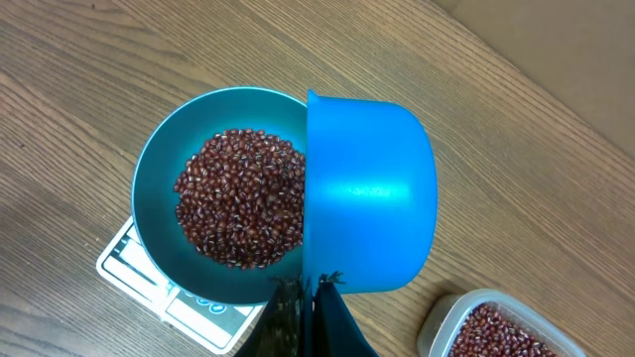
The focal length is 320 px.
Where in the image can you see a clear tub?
(451,322)

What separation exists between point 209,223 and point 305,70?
20.3cm

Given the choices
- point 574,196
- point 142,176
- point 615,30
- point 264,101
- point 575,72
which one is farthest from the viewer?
point 574,196

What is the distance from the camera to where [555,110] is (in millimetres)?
421

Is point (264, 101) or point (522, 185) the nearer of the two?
point (264, 101)

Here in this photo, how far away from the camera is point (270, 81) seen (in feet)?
1.186

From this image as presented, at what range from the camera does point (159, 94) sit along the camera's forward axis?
0.340 meters

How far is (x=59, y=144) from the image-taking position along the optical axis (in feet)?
1.042

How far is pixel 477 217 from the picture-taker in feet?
1.262

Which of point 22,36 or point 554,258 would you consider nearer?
point 22,36

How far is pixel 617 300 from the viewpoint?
15.86 inches

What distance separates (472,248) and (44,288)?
0.450 metres

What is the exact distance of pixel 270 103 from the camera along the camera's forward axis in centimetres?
27.0

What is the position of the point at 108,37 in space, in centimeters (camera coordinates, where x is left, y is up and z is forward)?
(21.8, 14.8, 33.8)

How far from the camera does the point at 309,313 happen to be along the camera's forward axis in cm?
7.7

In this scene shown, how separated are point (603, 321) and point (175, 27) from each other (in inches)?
24.34

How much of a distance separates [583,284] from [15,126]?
0.662 metres

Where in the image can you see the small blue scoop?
[369,198]

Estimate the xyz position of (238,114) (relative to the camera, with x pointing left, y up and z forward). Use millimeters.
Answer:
(67, 55, 284)
